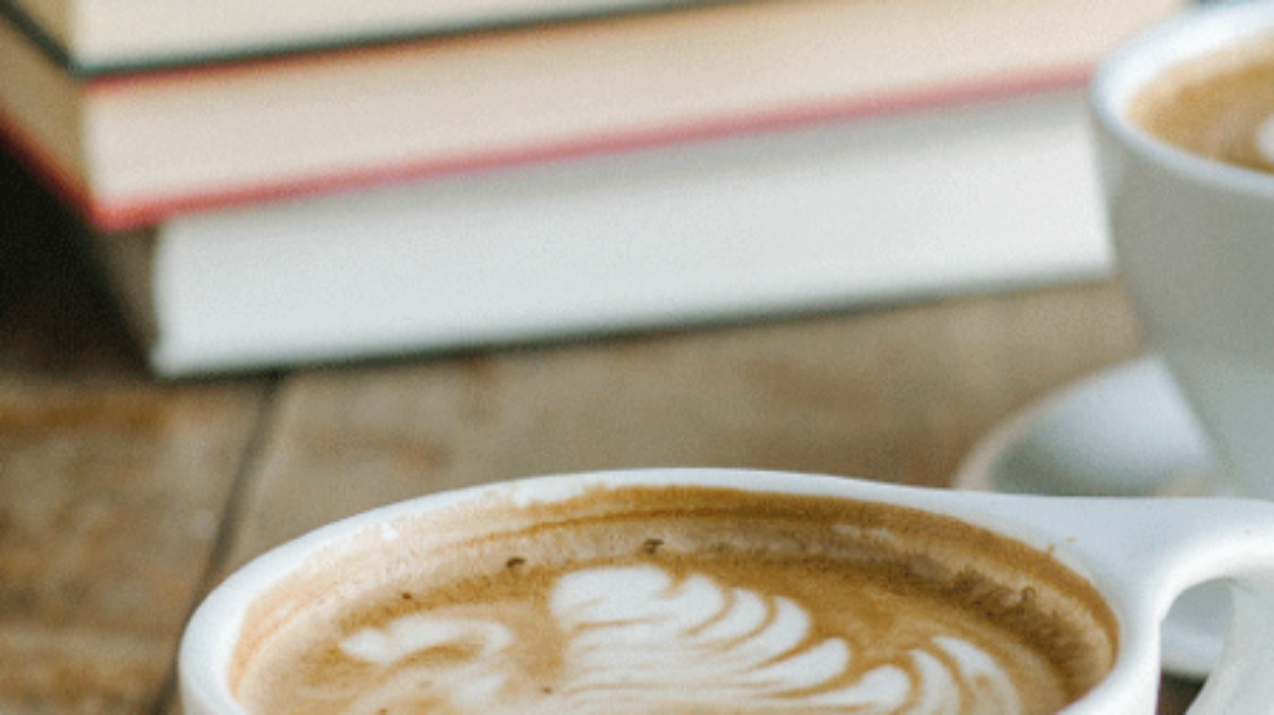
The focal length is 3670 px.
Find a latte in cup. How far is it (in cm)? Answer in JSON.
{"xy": [671, 648], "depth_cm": 40.1}
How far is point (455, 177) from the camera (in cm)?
69.4
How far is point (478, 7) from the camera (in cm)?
67.4
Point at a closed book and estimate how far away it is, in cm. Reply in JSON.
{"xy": [625, 242], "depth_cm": 71.4}
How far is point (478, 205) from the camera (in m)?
0.70
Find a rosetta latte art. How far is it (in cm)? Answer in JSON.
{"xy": [682, 668], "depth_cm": 39.7}
